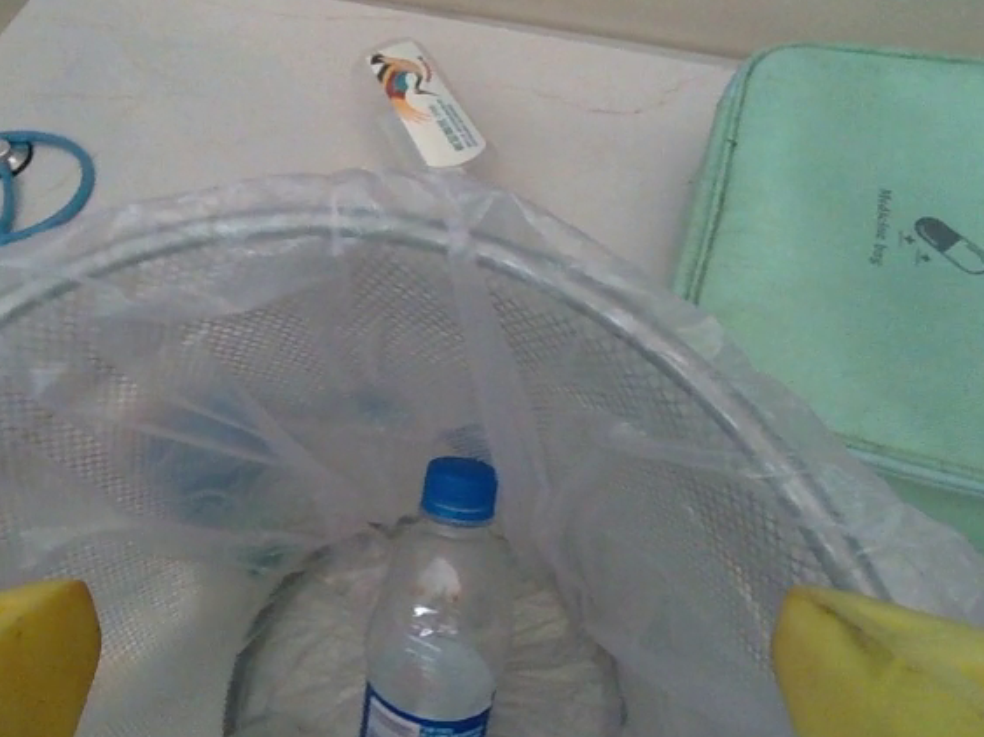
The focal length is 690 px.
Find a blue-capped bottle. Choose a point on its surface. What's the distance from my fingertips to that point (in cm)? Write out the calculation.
Where the fingertips would meet: at (436, 617), depth ≈ 9.4 cm
Blue-capped bottle: at (434, 652), depth ≈ 27.2 cm
Ahead = object depth - fingertip depth = 27.2 - 9.4 = 17.8 cm
Right of the fingertips ≈ 0.2 cm
Down from the fingertips ≈ 7.8 cm
Straight-line distance = sqrt(ahead^2 + right^2 + down^2) = sqrt(17.8^2 + 0.2^2 + 7.8^2) = 19.4 cm
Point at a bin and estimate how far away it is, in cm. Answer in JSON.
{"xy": [675, 530], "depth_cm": 17.6}
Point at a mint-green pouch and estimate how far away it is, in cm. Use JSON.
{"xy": [850, 250], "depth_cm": 35.0}
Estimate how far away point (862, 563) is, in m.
0.119
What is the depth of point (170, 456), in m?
0.243
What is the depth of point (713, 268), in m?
0.360
